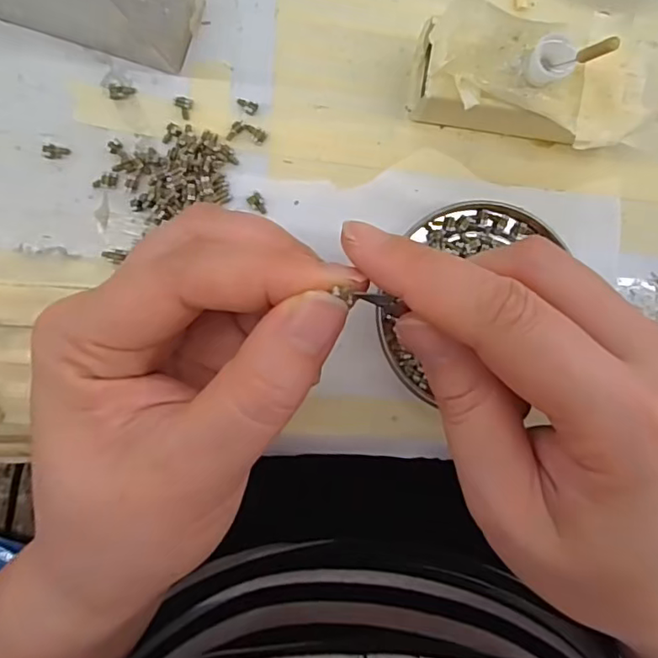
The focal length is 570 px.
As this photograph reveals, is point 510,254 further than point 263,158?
No

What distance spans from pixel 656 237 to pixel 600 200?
3.0 centimetres

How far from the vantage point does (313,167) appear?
0.709 feet

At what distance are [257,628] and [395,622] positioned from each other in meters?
0.065

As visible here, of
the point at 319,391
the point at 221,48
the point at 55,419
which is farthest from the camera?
the point at 319,391

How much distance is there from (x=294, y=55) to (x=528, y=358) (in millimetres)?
154

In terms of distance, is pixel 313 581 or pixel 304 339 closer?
pixel 304 339

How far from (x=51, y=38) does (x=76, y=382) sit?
13.8cm

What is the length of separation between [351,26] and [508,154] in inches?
3.16

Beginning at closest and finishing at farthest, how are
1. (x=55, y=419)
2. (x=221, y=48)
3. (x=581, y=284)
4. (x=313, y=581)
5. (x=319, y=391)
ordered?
(x=581, y=284) < (x=55, y=419) < (x=221, y=48) < (x=319, y=391) < (x=313, y=581)

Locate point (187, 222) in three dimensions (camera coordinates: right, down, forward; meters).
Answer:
(-0.038, -0.030, 0.161)

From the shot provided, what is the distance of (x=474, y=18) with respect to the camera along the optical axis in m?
0.173

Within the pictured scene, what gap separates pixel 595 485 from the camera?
0.131 meters

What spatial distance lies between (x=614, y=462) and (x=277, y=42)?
18.4cm

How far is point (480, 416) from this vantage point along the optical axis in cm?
14.5

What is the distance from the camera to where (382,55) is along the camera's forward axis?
21.1 centimetres

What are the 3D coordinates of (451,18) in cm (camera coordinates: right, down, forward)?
(3.9, -10.0, 16.8)

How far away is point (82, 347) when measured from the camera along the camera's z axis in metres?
0.155

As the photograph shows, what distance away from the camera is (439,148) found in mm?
213

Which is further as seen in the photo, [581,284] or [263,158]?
[263,158]

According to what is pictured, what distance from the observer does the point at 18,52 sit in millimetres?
215

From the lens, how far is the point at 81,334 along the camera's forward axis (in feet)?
0.505

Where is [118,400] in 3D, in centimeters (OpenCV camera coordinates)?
(-5.2, 1.6, 15.8)
